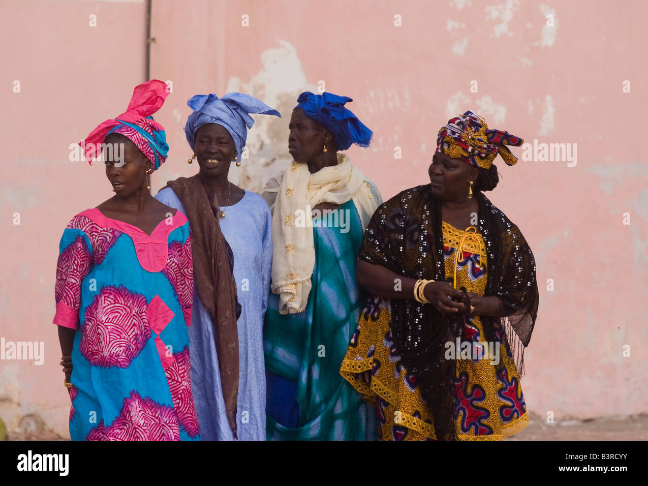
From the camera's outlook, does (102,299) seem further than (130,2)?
No

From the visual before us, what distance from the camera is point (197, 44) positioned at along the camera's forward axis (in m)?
7.42

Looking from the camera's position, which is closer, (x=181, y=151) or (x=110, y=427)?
(x=110, y=427)

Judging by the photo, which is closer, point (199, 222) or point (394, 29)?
point (199, 222)

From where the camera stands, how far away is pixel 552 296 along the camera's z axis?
25.8ft

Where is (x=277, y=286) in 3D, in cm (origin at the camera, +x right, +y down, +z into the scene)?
(-26, 25, 551)

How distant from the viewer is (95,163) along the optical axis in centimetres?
747

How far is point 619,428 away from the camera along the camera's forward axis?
26.1ft

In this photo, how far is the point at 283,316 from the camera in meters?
5.62

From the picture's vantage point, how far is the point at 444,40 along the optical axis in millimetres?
7619

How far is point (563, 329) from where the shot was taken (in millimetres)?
7906

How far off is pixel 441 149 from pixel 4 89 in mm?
3840

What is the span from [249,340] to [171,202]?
87 centimetres

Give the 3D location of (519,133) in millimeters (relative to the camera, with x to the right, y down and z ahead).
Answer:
(1551, -866, 7702)

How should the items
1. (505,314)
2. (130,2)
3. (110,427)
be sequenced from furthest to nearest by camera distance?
1. (130,2)
2. (505,314)
3. (110,427)

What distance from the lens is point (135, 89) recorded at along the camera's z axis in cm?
493

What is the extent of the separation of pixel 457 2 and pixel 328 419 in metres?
3.73

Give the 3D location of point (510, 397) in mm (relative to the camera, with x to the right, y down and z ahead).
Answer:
(993, 824, 5162)

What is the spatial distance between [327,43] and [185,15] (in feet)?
3.64

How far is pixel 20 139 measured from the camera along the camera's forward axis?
7437 mm

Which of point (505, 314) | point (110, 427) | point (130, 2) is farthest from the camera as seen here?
point (130, 2)

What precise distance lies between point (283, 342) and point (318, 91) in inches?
99.8

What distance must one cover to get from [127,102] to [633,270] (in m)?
4.28
